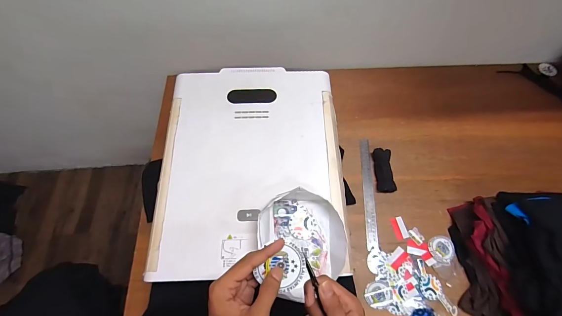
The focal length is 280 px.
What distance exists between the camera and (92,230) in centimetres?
154.9

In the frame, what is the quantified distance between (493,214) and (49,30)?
1988 millimetres

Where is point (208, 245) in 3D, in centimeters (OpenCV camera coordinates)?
(-14.3, 17.3, 55.6)

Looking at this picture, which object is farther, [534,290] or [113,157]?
[113,157]

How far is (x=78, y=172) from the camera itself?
1694mm

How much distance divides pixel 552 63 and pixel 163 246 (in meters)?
1.341

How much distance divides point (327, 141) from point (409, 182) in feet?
0.995

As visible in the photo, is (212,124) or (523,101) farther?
(523,101)

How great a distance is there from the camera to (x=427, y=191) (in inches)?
30.85

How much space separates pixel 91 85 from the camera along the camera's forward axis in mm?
1590

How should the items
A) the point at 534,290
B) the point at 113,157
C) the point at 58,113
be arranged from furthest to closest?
the point at 113,157 > the point at 58,113 > the point at 534,290

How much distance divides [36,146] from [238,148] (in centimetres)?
161.1

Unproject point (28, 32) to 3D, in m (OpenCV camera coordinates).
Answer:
(-1.242, -0.618, 1.380)

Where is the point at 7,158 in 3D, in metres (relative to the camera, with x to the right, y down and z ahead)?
(-1.565, 0.004, 1.605)

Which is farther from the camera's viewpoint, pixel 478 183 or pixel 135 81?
pixel 135 81

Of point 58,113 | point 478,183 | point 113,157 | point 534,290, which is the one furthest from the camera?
point 113,157

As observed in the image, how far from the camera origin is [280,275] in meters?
0.342

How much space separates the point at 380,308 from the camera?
2.157 feet

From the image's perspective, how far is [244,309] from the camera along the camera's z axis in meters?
0.316

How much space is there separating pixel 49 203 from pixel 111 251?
0.493m

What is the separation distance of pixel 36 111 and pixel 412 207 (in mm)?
1850

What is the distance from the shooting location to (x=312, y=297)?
1.152 feet

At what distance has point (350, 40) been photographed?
113.0 centimetres
